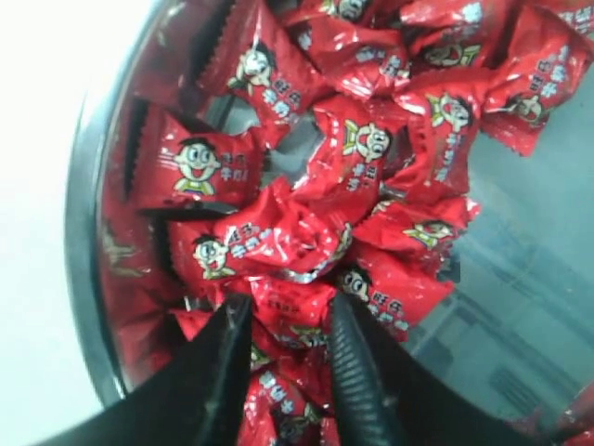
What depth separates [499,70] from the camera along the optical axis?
0.421ft

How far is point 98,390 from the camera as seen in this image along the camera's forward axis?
12.2cm

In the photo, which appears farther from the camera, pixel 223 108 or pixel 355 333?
pixel 223 108

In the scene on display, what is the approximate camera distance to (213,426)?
66mm

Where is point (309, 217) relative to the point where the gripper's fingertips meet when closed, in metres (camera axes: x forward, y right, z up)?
(0.006, 0.004, 0.028)

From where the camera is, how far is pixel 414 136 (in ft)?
0.425

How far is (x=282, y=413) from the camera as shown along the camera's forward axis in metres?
0.139

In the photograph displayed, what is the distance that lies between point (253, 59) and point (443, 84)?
0.053 meters

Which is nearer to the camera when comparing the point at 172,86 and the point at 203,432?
the point at 203,432

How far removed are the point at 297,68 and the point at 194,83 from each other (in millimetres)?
30

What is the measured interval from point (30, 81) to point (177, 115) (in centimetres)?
6.1

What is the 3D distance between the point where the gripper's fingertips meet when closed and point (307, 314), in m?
0.008

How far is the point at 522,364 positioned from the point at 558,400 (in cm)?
1.8

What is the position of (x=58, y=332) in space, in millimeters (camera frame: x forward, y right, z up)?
(162, -83, -45)

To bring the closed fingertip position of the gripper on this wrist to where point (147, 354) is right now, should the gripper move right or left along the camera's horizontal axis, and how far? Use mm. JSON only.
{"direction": "left", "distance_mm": 42}

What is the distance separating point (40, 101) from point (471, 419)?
0.503 ft

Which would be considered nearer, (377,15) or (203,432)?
(203,432)

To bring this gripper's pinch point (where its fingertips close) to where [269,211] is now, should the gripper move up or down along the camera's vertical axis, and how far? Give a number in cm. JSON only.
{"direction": "up", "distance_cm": 3.0}

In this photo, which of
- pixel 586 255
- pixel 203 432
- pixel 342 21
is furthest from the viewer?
pixel 586 255

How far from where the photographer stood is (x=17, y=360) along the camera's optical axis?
164mm

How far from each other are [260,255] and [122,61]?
61 millimetres

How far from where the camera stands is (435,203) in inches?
5.42

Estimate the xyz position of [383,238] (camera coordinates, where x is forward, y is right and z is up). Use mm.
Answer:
(126, 24, -9)

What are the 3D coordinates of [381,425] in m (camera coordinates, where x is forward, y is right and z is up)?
(0.065, 0.012, -0.031)

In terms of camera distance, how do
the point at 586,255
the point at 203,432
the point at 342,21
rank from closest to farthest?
1. the point at 203,432
2. the point at 342,21
3. the point at 586,255

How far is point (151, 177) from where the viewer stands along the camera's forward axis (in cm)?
12.6

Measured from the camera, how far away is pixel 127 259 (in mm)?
129
